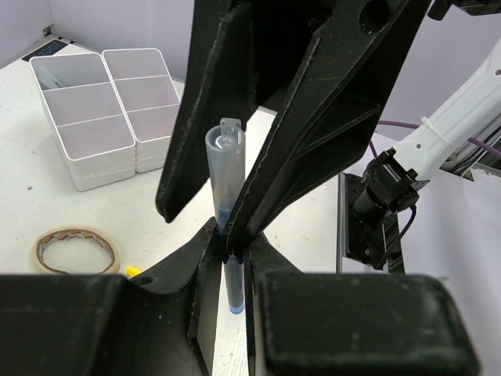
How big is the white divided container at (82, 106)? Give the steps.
True size ≈ 19.6 cm
Opposite edges: (63, 54), (112, 182)
Size in the image = √((112 − 63)² + (182 − 54)²) = 137 px
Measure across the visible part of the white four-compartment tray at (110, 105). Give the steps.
True size ≈ 19.2 cm
Opposite edges: (96, 53), (133, 174)
Size in the image = √((133 − 96)² + (174 − 53)²) = 127 px
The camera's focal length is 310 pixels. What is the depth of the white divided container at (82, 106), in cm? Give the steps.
Depth = focal length × true size ÷ size in the image = 310 × 19.6 ÷ 137 = 44.4 cm
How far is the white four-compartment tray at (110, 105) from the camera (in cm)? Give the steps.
Depth = focal length × true size ÷ size in the image = 310 × 19.2 ÷ 127 = 46.9 cm
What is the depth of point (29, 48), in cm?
66.9
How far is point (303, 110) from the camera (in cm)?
8.9
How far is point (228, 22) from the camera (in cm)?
9.5
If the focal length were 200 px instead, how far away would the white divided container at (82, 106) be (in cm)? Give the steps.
Depth = focal length × true size ÷ size in the image = 200 × 19.6 ÷ 137 = 28.6 cm
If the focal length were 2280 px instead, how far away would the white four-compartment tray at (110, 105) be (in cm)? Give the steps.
Depth = focal length × true size ÷ size in the image = 2280 × 19.2 ÷ 127 = 344.7 cm
